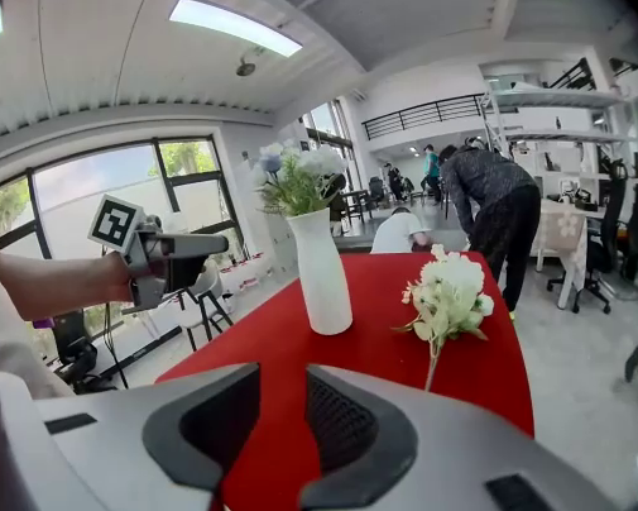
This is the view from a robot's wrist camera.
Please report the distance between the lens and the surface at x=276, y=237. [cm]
276.8 cm
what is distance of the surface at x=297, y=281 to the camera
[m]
0.675 m
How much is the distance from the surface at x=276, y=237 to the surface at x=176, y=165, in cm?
185.0 cm
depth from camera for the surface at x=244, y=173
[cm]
250.3 cm
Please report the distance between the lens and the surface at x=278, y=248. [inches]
110.4 in
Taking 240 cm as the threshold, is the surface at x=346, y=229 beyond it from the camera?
Yes
